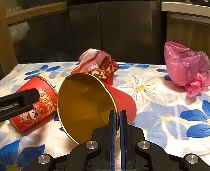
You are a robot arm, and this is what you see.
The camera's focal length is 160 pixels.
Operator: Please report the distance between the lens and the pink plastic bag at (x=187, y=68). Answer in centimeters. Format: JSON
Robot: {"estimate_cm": 24.6}
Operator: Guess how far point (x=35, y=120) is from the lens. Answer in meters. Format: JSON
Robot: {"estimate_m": 0.212}
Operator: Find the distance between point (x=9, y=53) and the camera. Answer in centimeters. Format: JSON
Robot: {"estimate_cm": 90.5}
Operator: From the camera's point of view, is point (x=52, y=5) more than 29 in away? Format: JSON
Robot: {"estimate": true}
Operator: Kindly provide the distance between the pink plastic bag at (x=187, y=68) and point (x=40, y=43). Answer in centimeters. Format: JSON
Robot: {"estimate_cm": 114.6}
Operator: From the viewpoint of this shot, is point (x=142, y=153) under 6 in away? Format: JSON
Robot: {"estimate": true}
